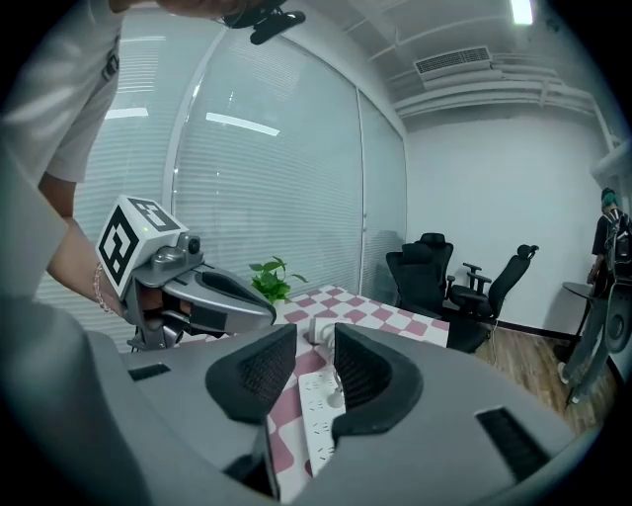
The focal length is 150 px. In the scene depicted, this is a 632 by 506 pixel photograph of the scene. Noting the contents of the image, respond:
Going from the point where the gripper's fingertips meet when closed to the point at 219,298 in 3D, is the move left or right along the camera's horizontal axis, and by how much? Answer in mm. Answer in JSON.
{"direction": "left", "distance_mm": 78}

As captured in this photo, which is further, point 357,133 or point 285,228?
point 357,133

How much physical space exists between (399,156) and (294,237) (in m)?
1.735

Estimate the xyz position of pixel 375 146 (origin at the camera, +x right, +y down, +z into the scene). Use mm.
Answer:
(524, -908, 1113)

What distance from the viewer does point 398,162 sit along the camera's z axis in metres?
1.477

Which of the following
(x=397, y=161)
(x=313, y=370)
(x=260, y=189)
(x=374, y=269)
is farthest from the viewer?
(x=397, y=161)

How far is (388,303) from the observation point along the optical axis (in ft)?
5.413

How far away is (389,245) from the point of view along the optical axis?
1.421 metres

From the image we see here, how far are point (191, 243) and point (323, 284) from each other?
0.774 metres

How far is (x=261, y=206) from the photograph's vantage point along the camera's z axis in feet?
1.878

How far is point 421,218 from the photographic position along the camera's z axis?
5.693 feet

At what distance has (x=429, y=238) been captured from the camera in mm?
1678

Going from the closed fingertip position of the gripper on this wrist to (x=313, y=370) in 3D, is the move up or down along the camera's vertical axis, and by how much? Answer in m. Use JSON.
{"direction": "down", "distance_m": 0.228}

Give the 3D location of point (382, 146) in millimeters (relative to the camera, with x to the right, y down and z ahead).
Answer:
(640, -994, 1203)

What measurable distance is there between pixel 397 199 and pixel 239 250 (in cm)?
161.6

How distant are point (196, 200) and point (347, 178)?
0.829 metres

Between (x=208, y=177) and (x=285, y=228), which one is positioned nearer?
(x=208, y=177)

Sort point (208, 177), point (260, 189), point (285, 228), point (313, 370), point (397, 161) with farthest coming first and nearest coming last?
1. point (397, 161)
2. point (285, 228)
3. point (260, 189)
4. point (208, 177)
5. point (313, 370)

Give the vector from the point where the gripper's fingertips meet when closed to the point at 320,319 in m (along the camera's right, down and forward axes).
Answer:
(0.018, 0.140, 0.279)

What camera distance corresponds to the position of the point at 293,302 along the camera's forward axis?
2.055 ft

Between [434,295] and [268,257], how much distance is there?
4.396 feet

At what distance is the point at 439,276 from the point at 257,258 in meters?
1.999

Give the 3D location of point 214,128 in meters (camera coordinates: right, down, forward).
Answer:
(-0.381, -0.451, 0.399)

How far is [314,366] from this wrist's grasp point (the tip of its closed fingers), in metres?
0.298

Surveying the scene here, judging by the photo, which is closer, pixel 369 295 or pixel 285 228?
pixel 285 228

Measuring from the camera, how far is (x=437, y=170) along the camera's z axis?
1490mm

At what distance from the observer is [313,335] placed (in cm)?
36.1
